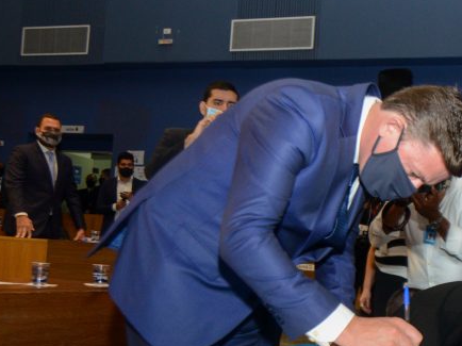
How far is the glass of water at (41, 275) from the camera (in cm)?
295.8
